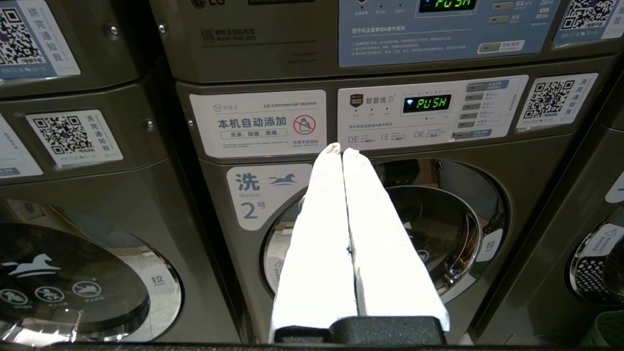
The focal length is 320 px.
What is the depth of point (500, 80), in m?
0.447
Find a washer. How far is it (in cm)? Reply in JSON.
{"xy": [451, 129], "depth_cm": 48.9}
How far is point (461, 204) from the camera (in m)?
0.619
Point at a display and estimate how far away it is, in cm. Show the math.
Position in the image: (434, 103)
Endpoints: (403, 105), (449, 102)
Apparent size = √((449 − 403)² + (105 − 102)²) = 46 px
True size ≈ 6.7 cm
Depth = focal length × true size ÷ apparent size = 320 × 6.7 ÷ 46 = 46.6 cm
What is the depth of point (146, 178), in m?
0.520
